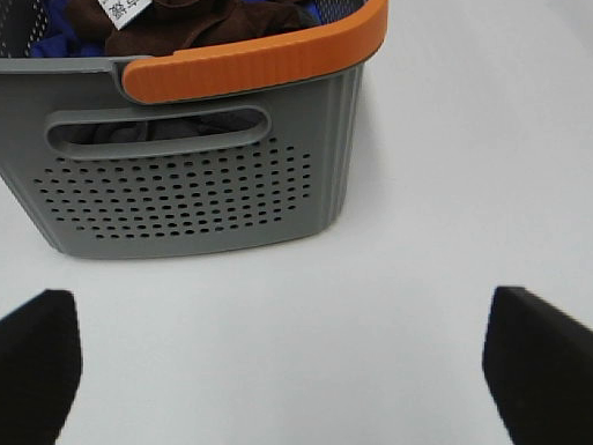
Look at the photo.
Would the spot at pixel <73, 198> be farther from the viewpoint than the blue cloth at pixel <60, 28>? Reply YES or NO.
NO.
Estimate how far the spot at pixel <57, 202> lies from the blue cloth at pixel <60, 28> in the physical scene. Tell me briefly.
190 millimeters or so.
What's the depth of the spot at pixel <163, 84> in this frame? Tell me briefly.
I'd estimate 272 millimeters.
Find which of the spot at pixel <496, 161> and the spot at pixel <520, 47> lies farther from the camera. Tell me briefly.
The spot at pixel <520, 47>.
Give the depth of the spot at pixel <57, 202> relative to the camera. Tell me briefly.
I'd estimate 360 millimeters.
